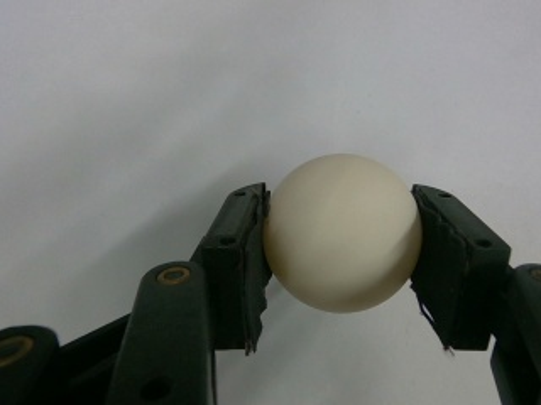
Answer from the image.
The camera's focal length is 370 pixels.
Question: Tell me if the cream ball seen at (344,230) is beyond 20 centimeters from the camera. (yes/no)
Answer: no

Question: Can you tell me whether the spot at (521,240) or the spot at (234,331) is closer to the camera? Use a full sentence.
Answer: Weighing the spot at (521,240) against the spot at (234,331) for camera distance, the nearer is the spot at (234,331).

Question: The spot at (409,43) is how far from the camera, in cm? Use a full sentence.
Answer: The z-distance from the camera to the spot at (409,43) is 16.4 centimeters.

